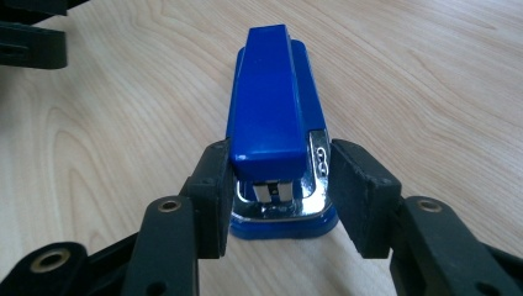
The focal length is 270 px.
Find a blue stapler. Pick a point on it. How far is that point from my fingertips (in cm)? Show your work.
Where the fingertips would meet: at (282, 163), depth ≈ 11.2 cm
Blue stapler: at (276, 127), depth ≈ 8.0 cm
Forward = object depth - fingertip depth = 8.0 - 11.2 = -3.2 cm
Right of the fingertips ≈ -0.4 cm
Down from the fingertips ≈ -1.2 cm
Total distance = sqrt(forward^2 + right^2 + down^2) = sqrt((-3.2)^2 + (-0.4)^2 + (-1.2)^2) = 3.4 cm
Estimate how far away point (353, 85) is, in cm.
17.3
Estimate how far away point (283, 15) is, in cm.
22.7
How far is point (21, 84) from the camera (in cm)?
22.0
